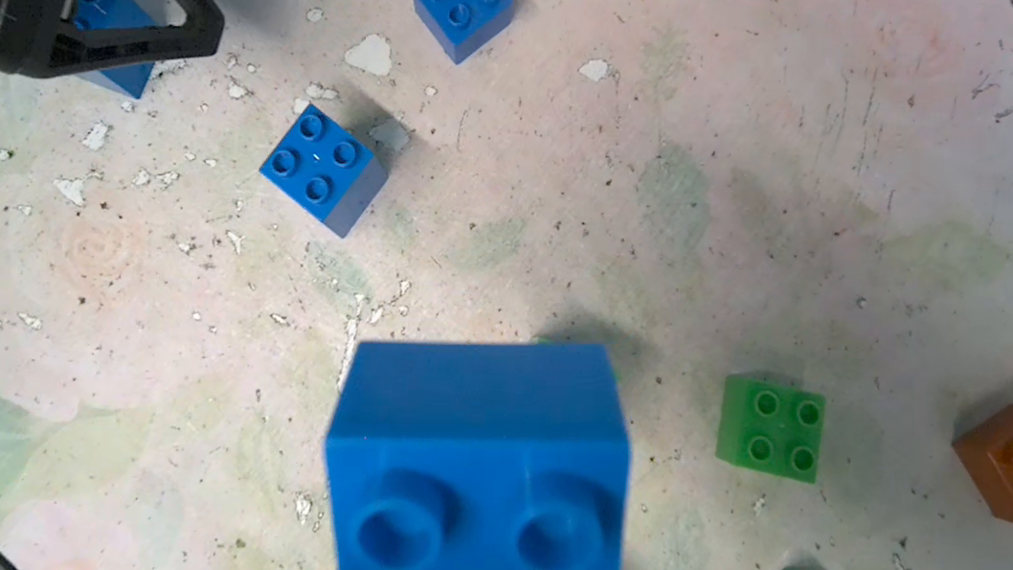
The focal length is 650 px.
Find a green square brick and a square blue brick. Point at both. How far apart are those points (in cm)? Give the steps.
Green square brick: at (770, 435), depth ≈ 24.8 cm
Square blue brick: at (323, 168), depth ≈ 24.7 cm
Offset across the image ≈ 19.6 cm
Depth offset = 24.8 - 24.7 = 0.1 cm
Distance = √(offset across the image² + depth offset²) = √(19.6² + 0.1²) = 19.6 cm
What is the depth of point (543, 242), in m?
0.280
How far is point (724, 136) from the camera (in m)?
0.286
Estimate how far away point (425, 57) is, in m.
0.294
